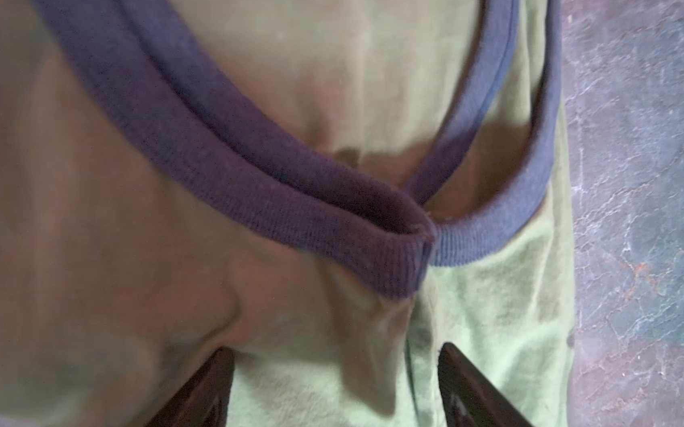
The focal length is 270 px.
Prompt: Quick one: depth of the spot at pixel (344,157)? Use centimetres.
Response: around 10.3 cm

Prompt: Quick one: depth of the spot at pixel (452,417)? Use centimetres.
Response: around 8.7 cm

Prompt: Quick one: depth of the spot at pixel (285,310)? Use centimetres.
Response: around 9.7 cm

